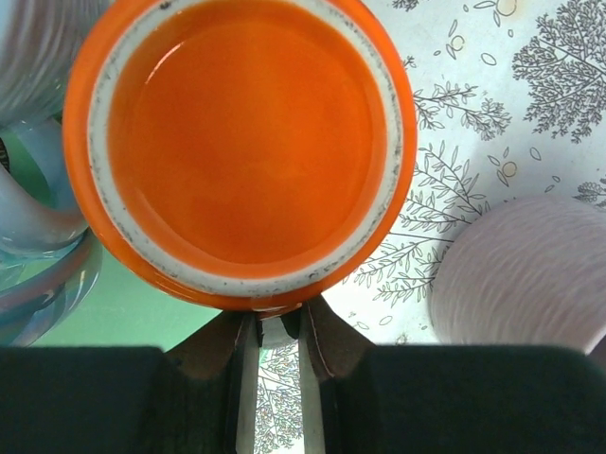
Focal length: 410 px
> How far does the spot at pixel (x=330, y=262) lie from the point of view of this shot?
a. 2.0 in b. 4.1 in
b
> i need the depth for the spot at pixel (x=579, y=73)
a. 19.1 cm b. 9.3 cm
a
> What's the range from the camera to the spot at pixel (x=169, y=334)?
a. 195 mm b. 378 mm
a
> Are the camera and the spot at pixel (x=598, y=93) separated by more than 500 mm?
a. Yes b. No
b
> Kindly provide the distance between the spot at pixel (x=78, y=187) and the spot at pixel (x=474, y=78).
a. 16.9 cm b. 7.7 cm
a
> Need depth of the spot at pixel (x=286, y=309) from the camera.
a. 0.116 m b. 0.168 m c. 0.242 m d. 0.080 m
a
